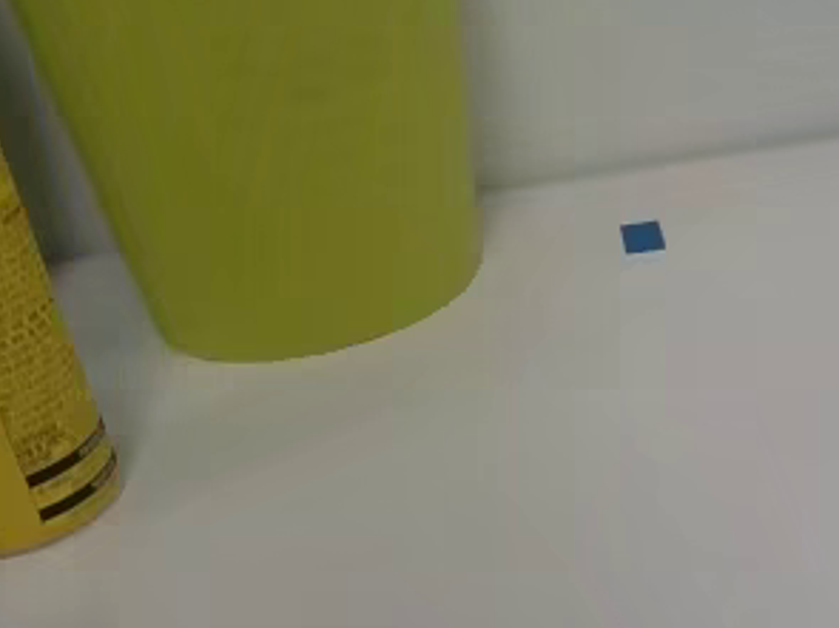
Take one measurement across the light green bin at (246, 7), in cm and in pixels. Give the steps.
Actual size ≈ 16.5 cm
Opposite edges: (40, 69), (455, 23)
Apparent size = √((455 − 40)² + (69 − 23)²) = 418 px
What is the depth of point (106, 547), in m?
0.366
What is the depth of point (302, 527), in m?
0.360
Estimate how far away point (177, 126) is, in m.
0.418
